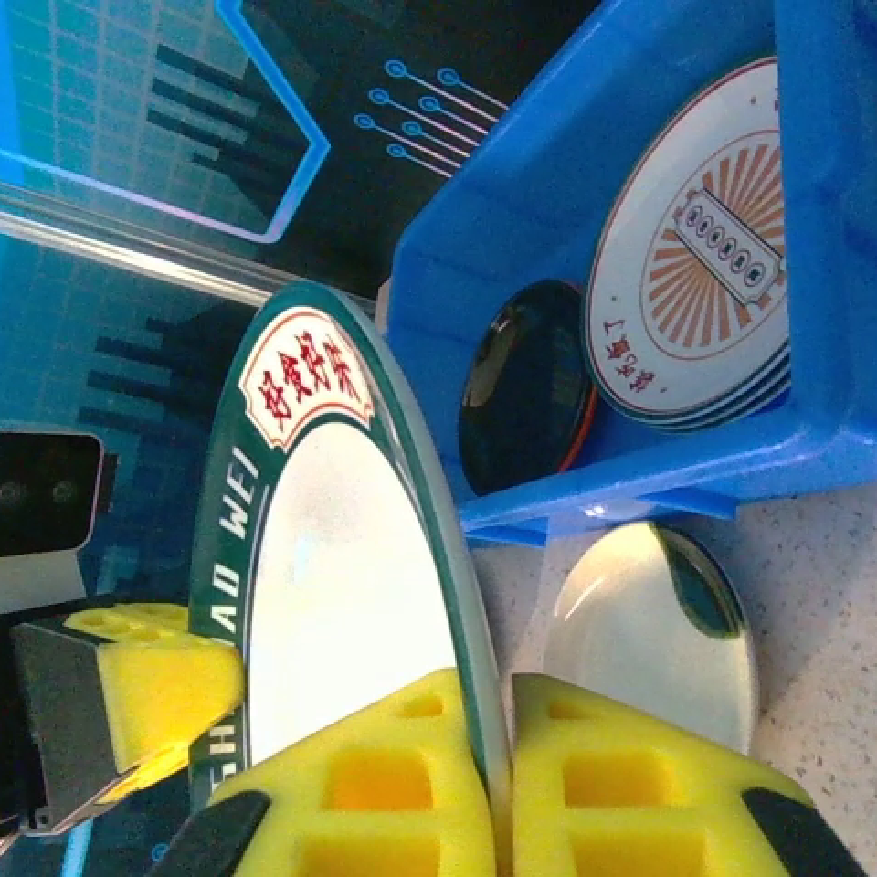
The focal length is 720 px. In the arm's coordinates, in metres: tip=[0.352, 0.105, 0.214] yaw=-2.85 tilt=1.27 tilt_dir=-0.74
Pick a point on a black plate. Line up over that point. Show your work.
Black plate: at (530, 384)
Spot straight below the gripper: right of the image
Error right in the image ≈ -0.239 m
Error up in the image ≈ 0.243 m
Image right, in the arm's axes = (cos(yaw), sin(yaw)) = (cos(-2.85), sin(-2.85)) = (-0.958, -0.287)
Image up, in the arm's axes = (-sin(yaw), cos(yaw)) = (0.287, -0.958)
Move = error right × image right + error up × image up = -0.239 × (-0.958, -0.287) + 0.243 × (0.287, -0.958) = (0.299, -0.164) m
New position = tip + move = (0.352, 0.105) + (0.299, -0.164) = (0.651, -0.059) m
Distance to move = √(0.299² + (-0.164)²) = 0.341 m
Lined up before moving (within 0.02 m)? 0.341 ≥ 0.02, so no
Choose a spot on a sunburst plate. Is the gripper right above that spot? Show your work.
Sunburst plate: at (702, 247)
Spot straight below the gripper: right of the image
Error right in the image ≈ -0.093 m
Error up in the image ≈ 0.244 m
Image right, in the arm's axes = (cos(yaw), sin(yaw)) = (cos(-2.85), sin(-2.85)) = (-0.958, -0.287)
Image up, in the arm's axes = (-sin(yaw), cos(yaw)) = (0.287, -0.958)
Move = error right × image right + error up × image up = -0.093 × (-0.958, -0.287) + 0.244 × (0.287, -0.958) = (0.159, -0.207) m
New position = tip + move = (0.352, 0.105) + (0.159, -0.207) = (0.511, -0.102) m
Distance to move = √(0.159² + (-0.207)²) = 0.261 m
Lined up (within 0.02 m)? 0.261 ≥ 0.02, so no
